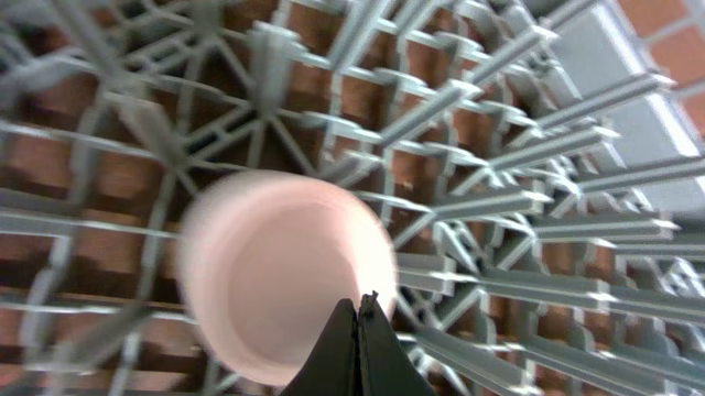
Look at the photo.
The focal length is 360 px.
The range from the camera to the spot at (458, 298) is 21 centimetres.
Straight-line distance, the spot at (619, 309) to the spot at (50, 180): 32 centimetres.
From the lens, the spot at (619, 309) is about 22 centimetres away.
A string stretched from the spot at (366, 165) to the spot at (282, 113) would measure 9 centimetres.
